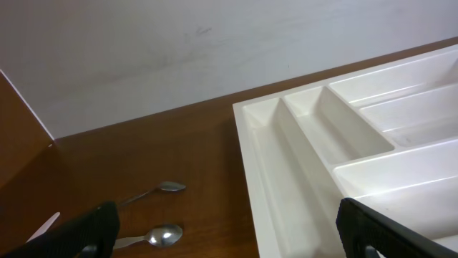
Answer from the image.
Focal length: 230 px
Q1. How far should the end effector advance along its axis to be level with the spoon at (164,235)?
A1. Around 125 mm to go.

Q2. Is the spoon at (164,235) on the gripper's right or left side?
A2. Confirmed: left.

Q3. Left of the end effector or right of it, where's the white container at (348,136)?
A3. Hmm, right.

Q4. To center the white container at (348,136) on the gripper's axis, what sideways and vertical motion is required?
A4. Move the gripper 183 mm to the right and 94 mm down.

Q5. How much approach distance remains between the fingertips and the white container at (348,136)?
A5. Close to 244 mm.

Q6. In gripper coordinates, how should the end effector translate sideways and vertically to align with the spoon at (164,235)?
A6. To line the gripper up with the spoon at (164,235) in its own frame, it should move 79 mm to the left and 167 mm down.

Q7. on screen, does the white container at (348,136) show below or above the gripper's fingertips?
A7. The white container at (348,136) appears above the gripper's fingertips in the frame.

